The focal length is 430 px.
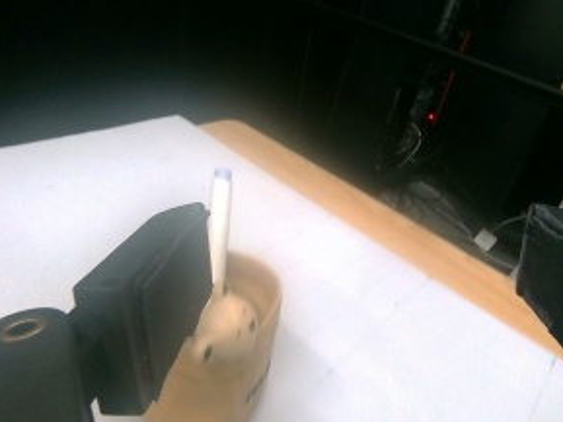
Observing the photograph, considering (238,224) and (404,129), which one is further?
(404,129)

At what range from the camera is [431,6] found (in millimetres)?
1631

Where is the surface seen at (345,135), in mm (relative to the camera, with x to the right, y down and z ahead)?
(235, -274, 1514)

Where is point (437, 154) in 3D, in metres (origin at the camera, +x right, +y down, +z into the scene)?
(0.737, -0.267, 1.932)

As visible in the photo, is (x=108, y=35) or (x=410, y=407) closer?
(x=410, y=407)

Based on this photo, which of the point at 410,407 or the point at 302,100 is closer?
the point at 410,407

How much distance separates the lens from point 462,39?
1.732m

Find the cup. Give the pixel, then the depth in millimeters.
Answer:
(221,364), 194 millimeters

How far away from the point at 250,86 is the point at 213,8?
27.0 centimetres

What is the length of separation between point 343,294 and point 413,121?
165.1cm

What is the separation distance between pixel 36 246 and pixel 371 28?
101.8cm

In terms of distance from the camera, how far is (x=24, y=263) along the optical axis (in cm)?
33.2

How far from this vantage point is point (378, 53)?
137.1 centimetres

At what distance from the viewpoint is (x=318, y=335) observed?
309mm

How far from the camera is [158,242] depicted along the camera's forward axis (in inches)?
3.20

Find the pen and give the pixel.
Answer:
(221, 228)

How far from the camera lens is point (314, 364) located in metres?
0.289

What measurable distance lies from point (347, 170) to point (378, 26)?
0.616 metres

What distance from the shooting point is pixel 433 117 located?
1.880 metres
